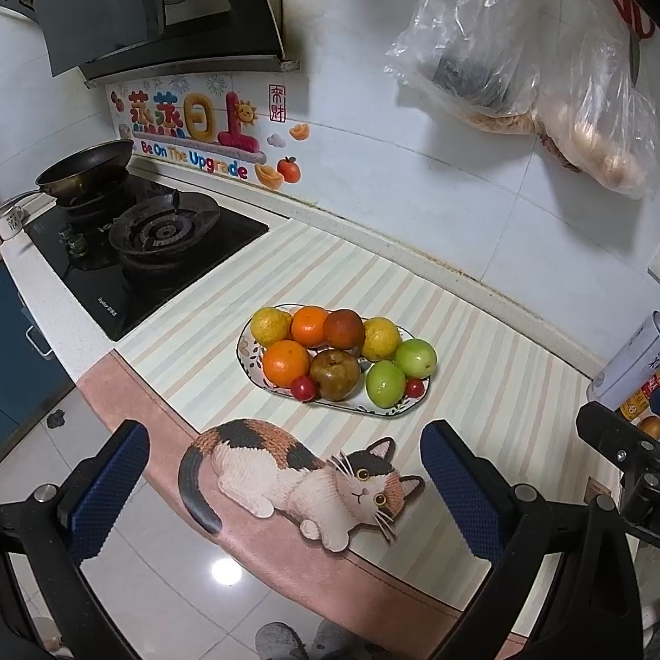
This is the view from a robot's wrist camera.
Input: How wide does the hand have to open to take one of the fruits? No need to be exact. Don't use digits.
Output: Three inches
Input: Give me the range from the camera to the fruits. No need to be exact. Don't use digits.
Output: Sixteen inches
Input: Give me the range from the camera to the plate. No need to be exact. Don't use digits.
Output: Sixteen inches
